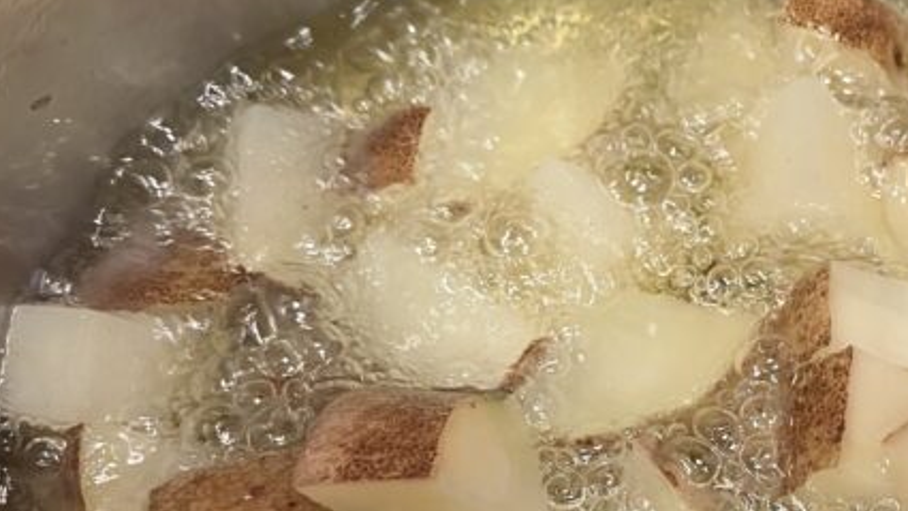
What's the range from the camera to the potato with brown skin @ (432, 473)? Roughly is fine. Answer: ~285 mm
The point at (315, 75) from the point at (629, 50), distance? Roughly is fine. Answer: ~50 mm
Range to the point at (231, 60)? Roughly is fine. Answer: ~356 mm
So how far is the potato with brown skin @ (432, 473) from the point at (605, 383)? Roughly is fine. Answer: ~39 mm
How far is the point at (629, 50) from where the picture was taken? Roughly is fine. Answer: ~356 mm
